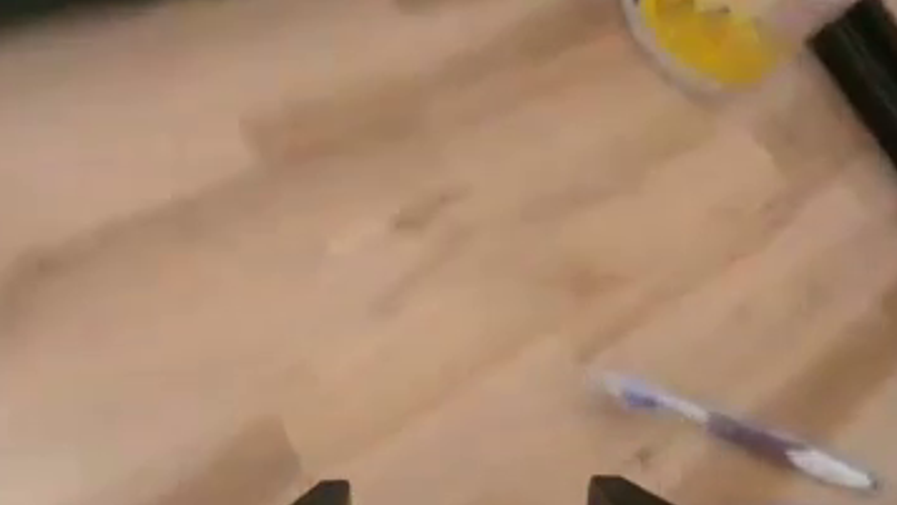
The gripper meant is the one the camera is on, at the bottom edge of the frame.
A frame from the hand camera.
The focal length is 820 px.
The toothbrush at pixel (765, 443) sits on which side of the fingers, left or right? Right
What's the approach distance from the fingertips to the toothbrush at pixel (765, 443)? About 28.2 centimeters
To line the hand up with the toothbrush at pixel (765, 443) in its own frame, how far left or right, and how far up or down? 17.5 centimeters to the right, 13.2 centimeters down
